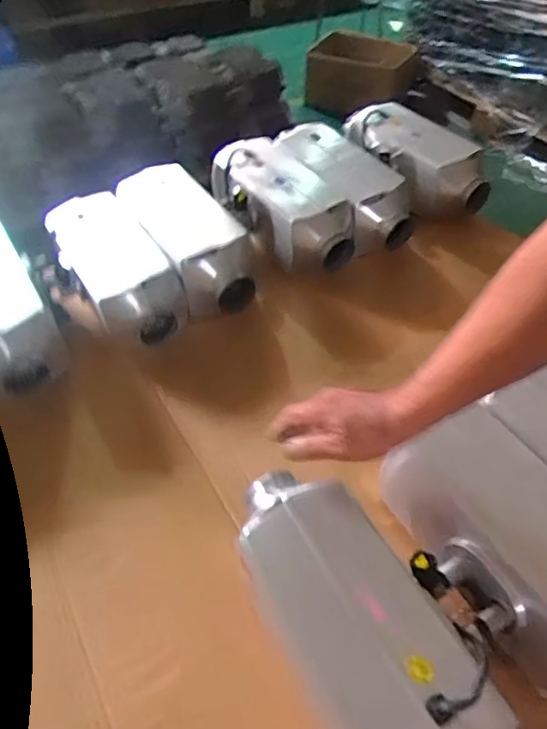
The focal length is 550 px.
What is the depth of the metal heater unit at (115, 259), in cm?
97.5
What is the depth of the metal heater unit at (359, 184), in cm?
115.0
